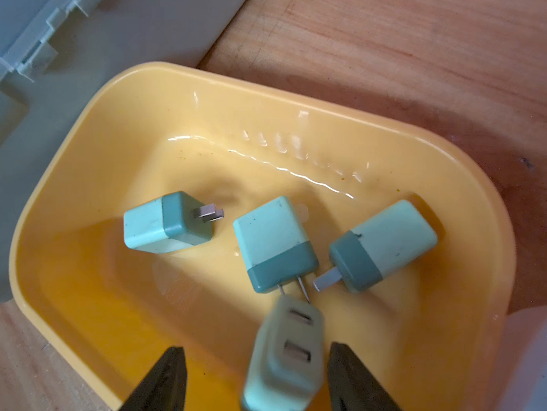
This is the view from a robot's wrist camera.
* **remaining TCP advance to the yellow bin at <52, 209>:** 9.7 cm.
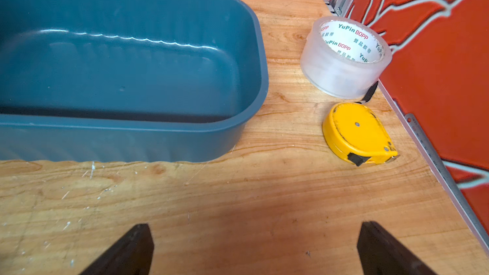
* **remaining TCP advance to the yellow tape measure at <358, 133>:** 11.5 cm.
